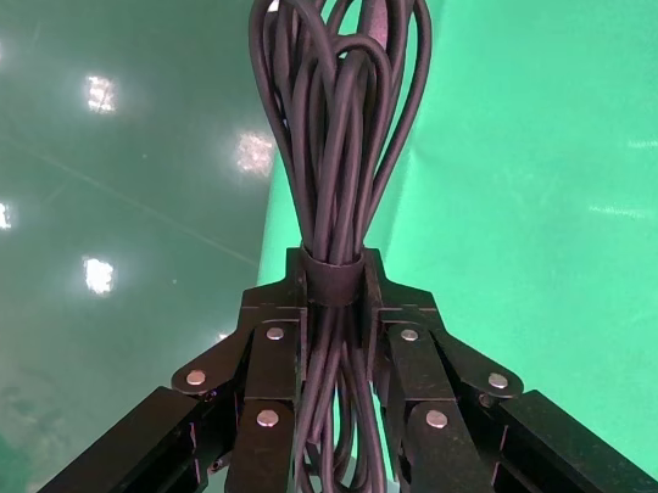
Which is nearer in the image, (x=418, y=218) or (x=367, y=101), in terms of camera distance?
(x=367, y=101)

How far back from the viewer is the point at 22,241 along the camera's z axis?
0.69 metres

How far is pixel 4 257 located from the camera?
0.73m

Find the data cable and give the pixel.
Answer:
(335, 118)

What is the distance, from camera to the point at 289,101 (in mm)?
141

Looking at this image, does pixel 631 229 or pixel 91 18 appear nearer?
pixel 631 229

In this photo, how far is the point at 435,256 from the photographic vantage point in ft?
1.29

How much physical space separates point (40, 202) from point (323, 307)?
1.988 ft

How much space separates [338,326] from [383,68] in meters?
0.07

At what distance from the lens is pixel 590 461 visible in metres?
0.09

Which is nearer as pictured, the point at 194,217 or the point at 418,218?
the point at 418,218

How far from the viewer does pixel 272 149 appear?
436mm

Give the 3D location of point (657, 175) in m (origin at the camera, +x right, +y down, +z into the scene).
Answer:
(0.186, -0.040, 0.309)

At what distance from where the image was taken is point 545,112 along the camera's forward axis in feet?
1.08

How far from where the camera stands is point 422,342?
0.390 feet

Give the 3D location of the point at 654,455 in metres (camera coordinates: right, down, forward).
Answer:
(0.215, 0.139, 0.355)

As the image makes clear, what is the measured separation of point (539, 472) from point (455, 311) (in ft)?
1.01

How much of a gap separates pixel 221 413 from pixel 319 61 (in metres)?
0.09
